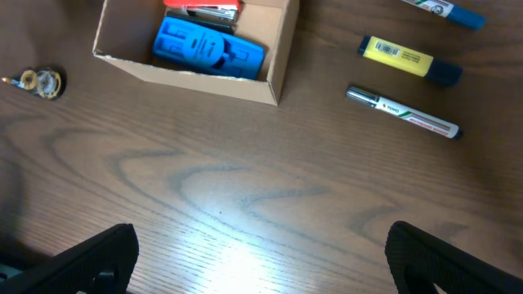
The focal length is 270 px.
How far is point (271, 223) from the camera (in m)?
0.33
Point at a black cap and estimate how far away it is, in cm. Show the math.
Position in the image: (444, 73)
Edge pixels: (430, 66), (458, 80)
Apparent span = sqrt((458 - 430)**2 + (80 - 66)**2) = 31 px
Physical span ~ 3.4 cm
Depth = focal length * physical span / apparent span = 270 * 3.4 / 31 = 29.6 cm
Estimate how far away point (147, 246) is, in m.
0.35
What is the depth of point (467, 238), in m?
0.30
